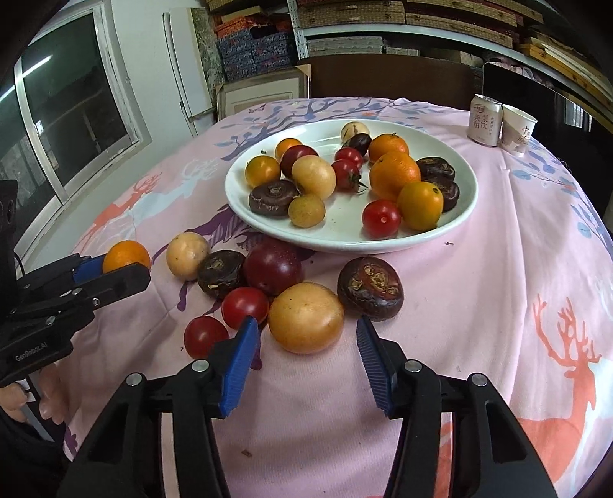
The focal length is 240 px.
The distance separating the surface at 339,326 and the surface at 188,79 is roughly 164 cm.
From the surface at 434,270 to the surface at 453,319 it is 4 cm.
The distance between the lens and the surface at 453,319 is 13 cm.
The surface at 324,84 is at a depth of 98 cm.
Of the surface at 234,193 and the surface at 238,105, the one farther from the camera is the surface at 238,105.
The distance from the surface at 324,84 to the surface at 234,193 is 117 cm.
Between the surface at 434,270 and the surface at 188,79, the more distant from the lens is the surface at 188,79.
